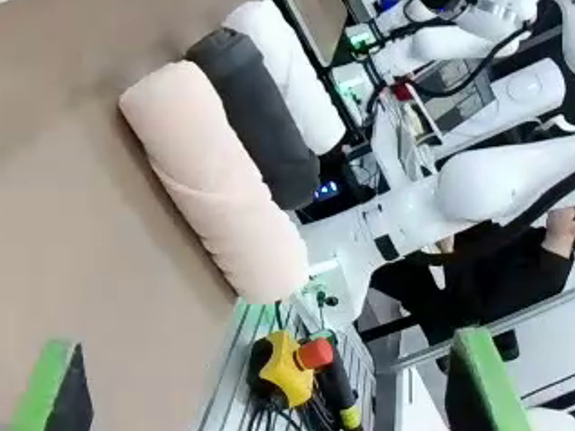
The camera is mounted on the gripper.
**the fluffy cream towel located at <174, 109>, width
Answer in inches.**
2.9 in

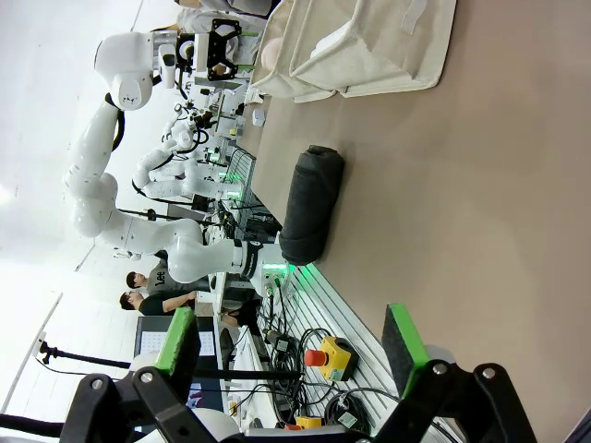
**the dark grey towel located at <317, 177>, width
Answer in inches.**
3.0 in

